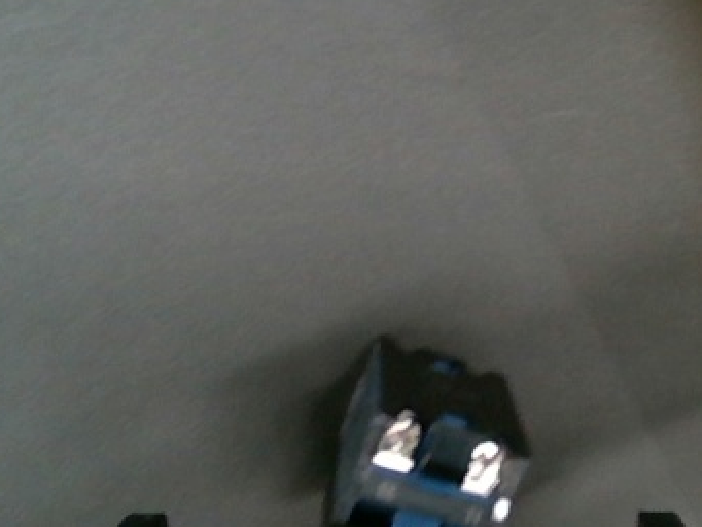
The surface at (363, 369) appears at a camera distance of 17cm.
In camera coordinates, the surface at (295, 248) has a depth of 17cm.
From the viewpoint of this photo, the surface at (7, 462) is 18cm away.
